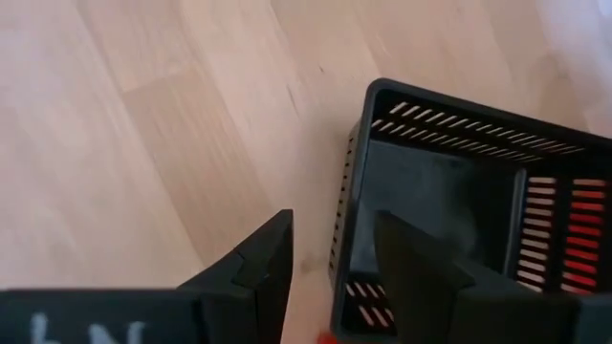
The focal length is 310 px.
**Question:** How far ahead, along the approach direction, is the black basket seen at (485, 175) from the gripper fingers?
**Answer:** 9.6 centimeters forward.

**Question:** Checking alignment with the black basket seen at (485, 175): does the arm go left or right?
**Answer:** From what I can see, right.

